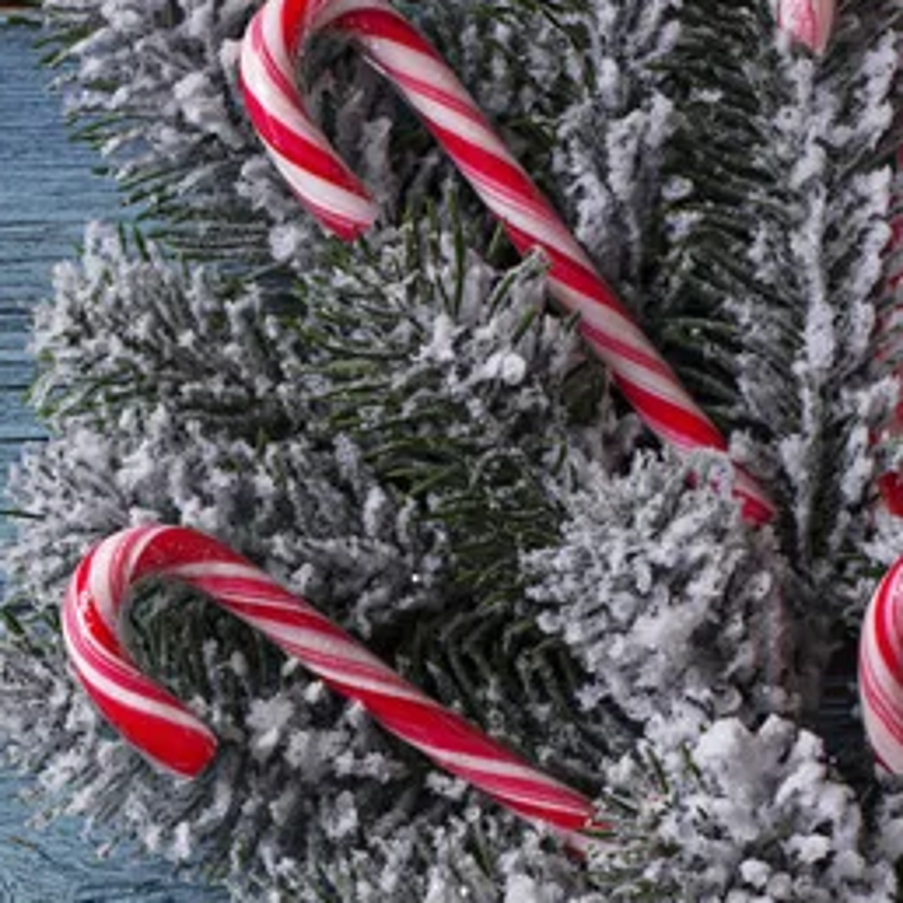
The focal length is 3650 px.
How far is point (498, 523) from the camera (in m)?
0.663
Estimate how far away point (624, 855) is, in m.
0.621
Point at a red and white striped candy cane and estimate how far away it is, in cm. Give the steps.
Position in the image: (477, 166)
Edges: (260, 12), (771, 509)
Span in pixels = sqrt((771 - 260)^2 + (509 - 12)^2) = 713 px
Physical span ≈ 13.0 cm
Depth = focal length * physical span / span in pixels = 3650 * 13.0 / 713 = 66.5 cm
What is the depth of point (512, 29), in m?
0.685
